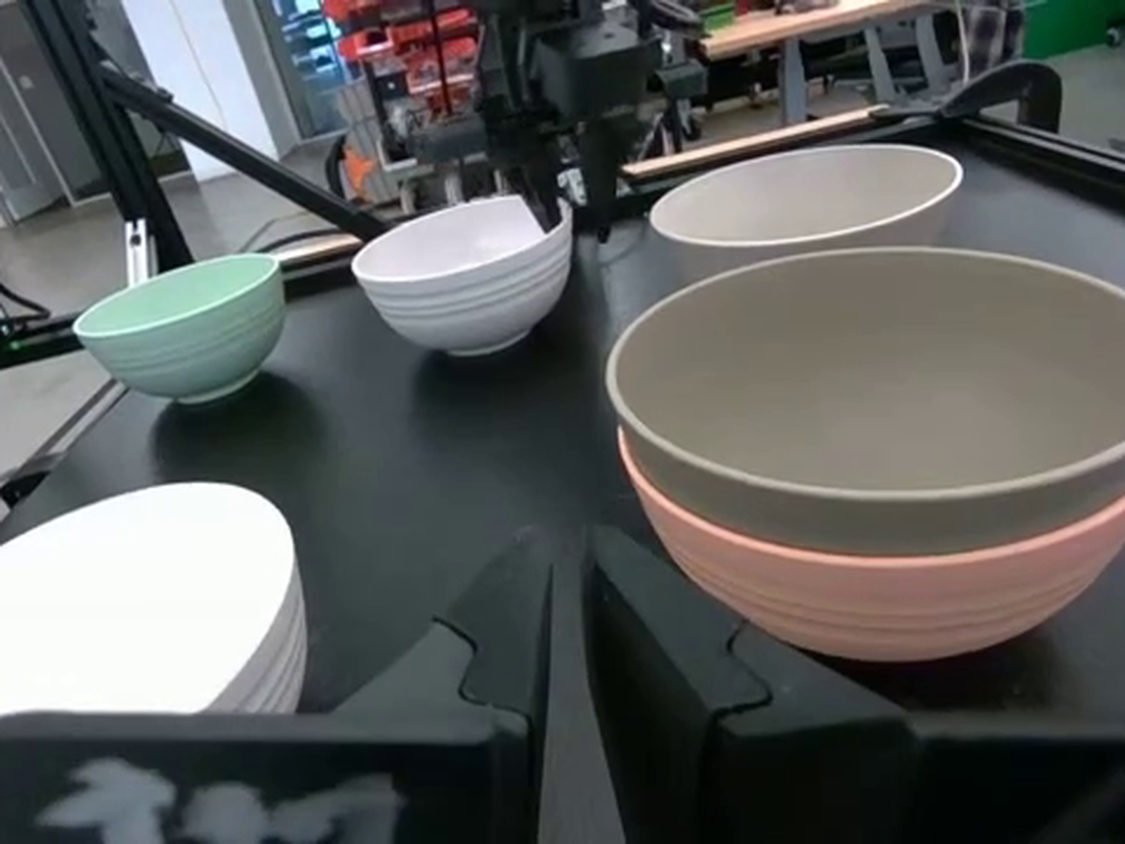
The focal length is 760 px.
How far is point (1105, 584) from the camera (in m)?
0.245
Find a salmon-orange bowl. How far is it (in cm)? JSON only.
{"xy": [856, 608], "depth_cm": 18.8}
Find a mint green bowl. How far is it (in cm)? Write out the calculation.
Location: (181, 336)
Edges: (99, 362), (285, 308)
Size in pixels = sqrt((285 - 99)**2 + (362 - 308)**2) = 194 px
Real size ~ 13.0 cm
Depth = focal length * real size / size in pixels = 760 * 13.0 / 194 = 50.9 cm
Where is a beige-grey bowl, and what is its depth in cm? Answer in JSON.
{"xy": [826, 198], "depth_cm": 49.8}
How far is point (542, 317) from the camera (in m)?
0.542
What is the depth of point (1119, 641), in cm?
22.7
